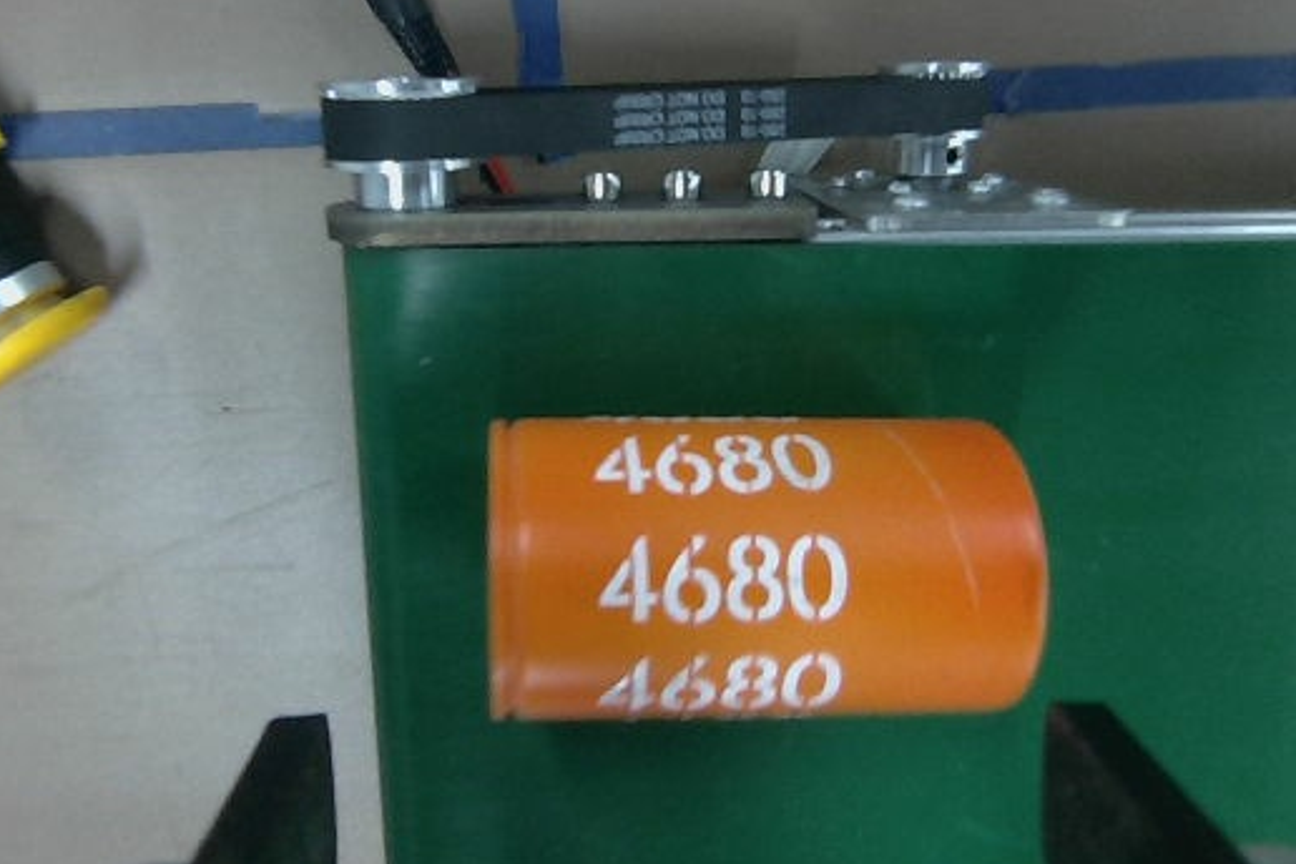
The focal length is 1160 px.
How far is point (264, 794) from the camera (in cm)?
12.5
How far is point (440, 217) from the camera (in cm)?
19.0
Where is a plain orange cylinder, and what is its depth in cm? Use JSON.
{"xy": [694, 566], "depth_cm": 16.2}
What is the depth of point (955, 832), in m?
0.226
